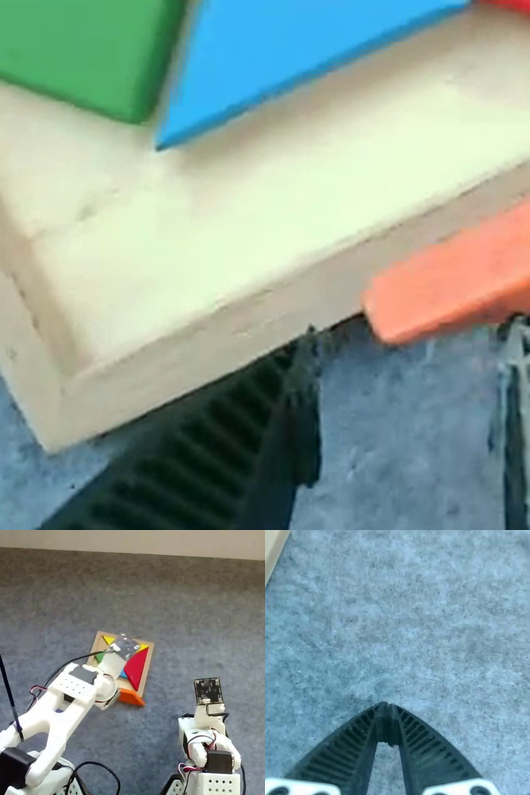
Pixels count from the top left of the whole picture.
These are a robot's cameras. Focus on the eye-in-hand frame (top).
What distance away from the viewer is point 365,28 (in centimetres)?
12.4

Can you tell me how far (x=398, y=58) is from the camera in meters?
0.130

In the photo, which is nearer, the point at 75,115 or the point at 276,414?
the point at 276,414

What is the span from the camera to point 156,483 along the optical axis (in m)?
0.101

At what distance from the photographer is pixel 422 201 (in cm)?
13.3

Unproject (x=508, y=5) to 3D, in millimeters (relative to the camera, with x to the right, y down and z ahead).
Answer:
(32, -35, 121)

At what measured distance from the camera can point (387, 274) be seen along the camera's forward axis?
12.6 cm

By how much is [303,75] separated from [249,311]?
0.036 metres

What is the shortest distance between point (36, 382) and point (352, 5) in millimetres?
74

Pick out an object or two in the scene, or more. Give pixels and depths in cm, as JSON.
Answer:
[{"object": "bare strip", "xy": [271, 193], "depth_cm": 13.9}, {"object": "blue triangle", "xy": [280, 17], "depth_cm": 12.6}]

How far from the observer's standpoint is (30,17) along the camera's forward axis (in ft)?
0.438

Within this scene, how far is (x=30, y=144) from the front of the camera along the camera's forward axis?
14.4 centimetres

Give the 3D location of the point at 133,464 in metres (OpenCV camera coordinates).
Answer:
(-0.014, 0.021, 0.103)

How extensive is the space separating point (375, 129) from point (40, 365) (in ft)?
0.203

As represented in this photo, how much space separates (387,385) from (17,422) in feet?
0.200

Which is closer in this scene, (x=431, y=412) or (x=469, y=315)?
(x=469, y=315)

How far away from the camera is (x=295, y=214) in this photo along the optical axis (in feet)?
0.456

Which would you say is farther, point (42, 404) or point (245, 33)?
point (42, 404)
